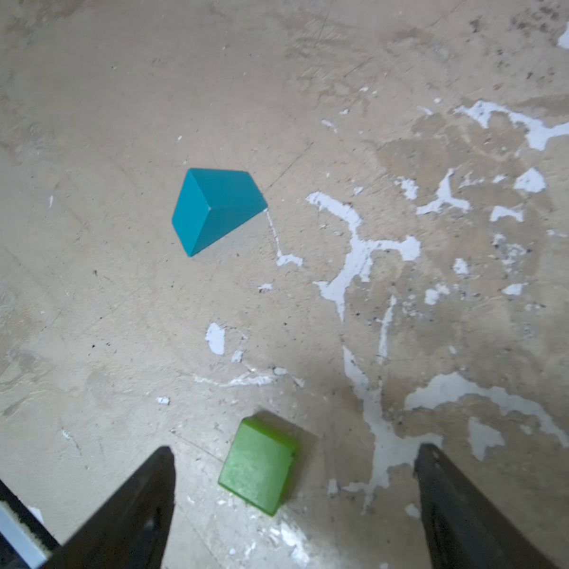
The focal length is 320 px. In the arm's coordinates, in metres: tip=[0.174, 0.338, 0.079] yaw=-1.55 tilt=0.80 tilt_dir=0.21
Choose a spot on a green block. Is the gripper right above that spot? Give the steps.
Green block: at (258, 465)
Where the gripper would land: (318, 436)
Error right in the image ≈ -0.026 m
Error up in the image ≈ -0.009 m
Image right, in the arm's axes = (cos(yaw), sin(yaw)) = (cos(-1.55), sin(-1.55)) = (0.021, -1.000)
Image up, in the arm's axes = (-sin(yaw), cos(yaw)) = (1.000, 0.021)
Move = error right · image right + error up · image up = -0.026 · (0.021, -1.000) + (-0.009) · (1.000, 0.021) = (-0.010, 0.026) m
Target = tip + move = (0.174, 0.338) + (-0.010, 0.026) = (0.164, 0.364) m
Distance to move = √((-0.010)² + 0.026²) = 0.028 m
Lined up (within 0.02 m)? 0.028 ≥ 0.02, so no
